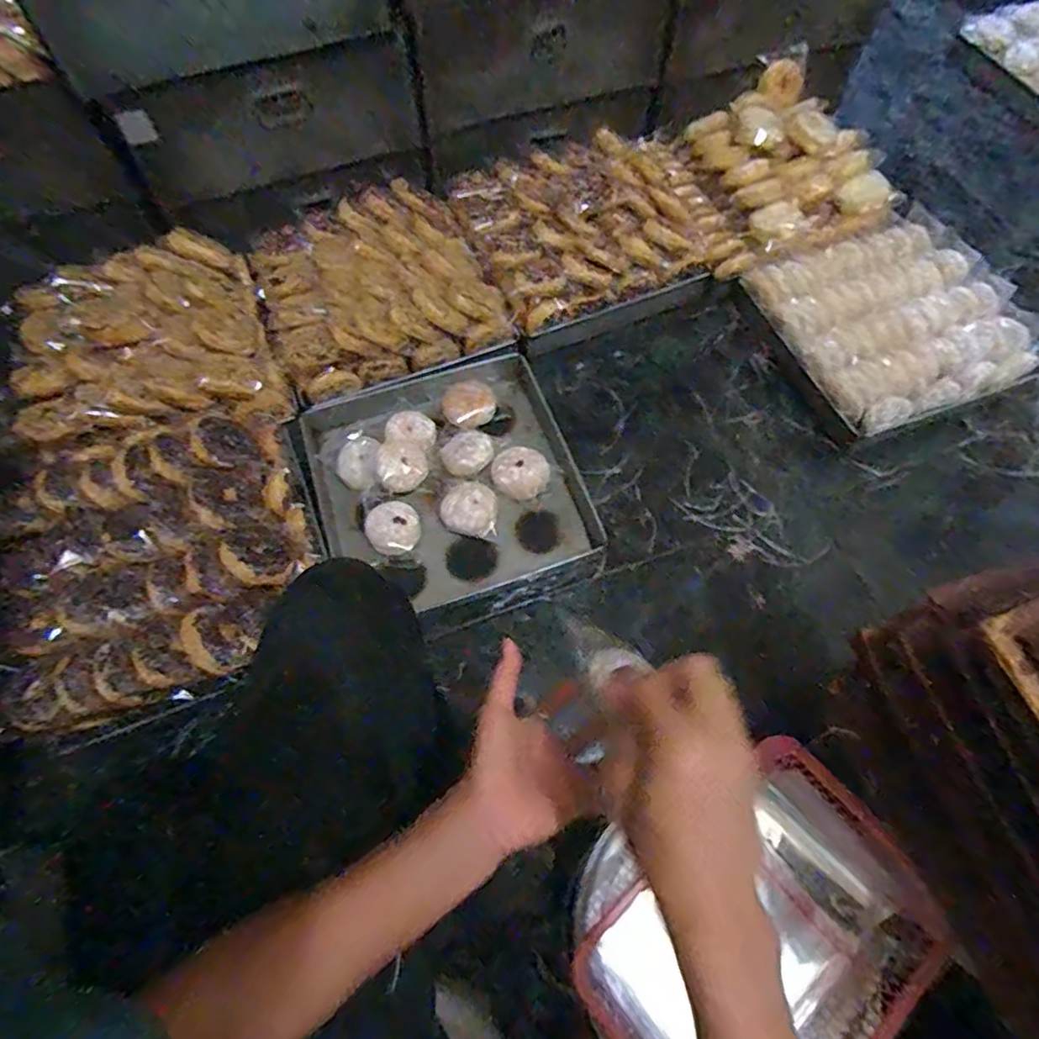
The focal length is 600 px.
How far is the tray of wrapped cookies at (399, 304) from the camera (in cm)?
109.4
